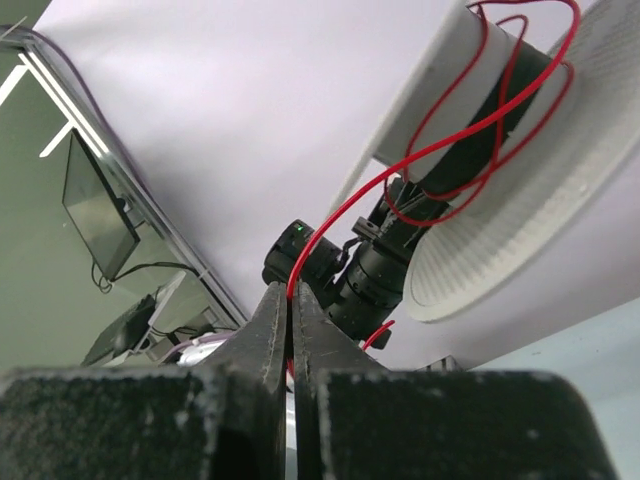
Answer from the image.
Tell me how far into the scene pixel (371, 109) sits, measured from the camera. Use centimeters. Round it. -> It's roughly 67 centimeters from the lens.
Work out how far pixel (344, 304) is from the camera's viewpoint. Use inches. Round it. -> The camera is 15 inches from pixel (344, 304).
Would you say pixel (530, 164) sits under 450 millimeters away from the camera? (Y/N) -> Y
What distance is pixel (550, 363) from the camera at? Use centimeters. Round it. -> Estimated at 60 centimeters.
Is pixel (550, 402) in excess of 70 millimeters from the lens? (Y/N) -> N
